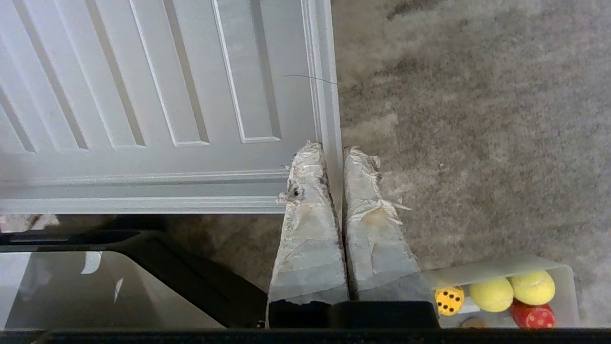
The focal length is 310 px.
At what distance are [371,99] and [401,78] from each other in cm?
6.3

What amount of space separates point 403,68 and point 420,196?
23.0cm

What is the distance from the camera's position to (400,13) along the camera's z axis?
529 mm

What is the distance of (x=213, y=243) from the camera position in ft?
1.942

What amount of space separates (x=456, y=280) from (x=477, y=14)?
455 millimetres

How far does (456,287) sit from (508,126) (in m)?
0.296

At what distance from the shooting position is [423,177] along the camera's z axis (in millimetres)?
555

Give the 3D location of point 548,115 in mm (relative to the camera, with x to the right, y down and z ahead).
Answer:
(424, -103, 532)

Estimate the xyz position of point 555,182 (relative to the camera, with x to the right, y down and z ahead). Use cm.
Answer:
(44.4, 1.3, 54.3)

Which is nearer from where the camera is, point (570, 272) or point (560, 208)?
point (570, 272)

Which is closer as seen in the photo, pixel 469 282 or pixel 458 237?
pixel 469 282

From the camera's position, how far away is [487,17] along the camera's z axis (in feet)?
1.711

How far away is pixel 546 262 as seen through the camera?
50.5 cm

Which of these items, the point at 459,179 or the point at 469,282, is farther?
the point at 459,179

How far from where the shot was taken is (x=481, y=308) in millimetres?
526

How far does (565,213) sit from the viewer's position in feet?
1.796

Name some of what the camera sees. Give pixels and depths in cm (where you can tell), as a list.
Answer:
- clear box [565, 282]
- yellow die [448, 300]: 51.9 cm
- red die [534, 317]: 51.6 cm

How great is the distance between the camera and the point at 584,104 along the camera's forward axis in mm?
527
